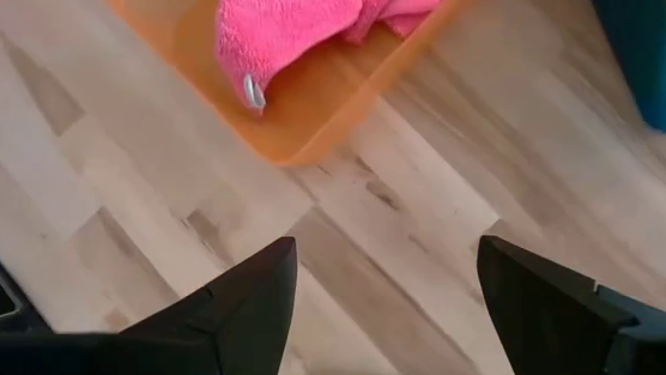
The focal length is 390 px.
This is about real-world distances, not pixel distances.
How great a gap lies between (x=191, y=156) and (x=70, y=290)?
0.485 ft

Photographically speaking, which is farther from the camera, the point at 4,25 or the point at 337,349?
the point at 4,25

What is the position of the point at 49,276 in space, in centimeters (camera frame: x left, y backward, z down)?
(23.2, -33.1, 7.3)

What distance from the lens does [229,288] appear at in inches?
2.93

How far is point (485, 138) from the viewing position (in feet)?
0.95

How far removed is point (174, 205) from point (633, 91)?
1.196ft

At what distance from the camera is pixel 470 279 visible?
0.934ft

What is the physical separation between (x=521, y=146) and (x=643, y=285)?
13.4 centimetres

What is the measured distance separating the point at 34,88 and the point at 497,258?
0.41 m

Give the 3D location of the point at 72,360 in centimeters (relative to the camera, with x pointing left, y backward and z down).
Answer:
(2.3, -3.6, 1.5)

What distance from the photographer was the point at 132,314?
12.55 inches

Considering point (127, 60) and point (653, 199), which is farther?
point (127, 60)

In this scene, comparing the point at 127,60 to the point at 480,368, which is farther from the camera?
the point at 127,60

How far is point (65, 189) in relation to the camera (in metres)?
0.34

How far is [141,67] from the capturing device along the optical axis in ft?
1.10

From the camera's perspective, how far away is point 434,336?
285 mm

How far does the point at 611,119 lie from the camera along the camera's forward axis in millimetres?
279

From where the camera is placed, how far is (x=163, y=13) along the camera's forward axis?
318 mm

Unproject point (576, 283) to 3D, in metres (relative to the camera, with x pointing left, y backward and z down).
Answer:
(-0.048, -0.074, 0.019)

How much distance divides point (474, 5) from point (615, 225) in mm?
199
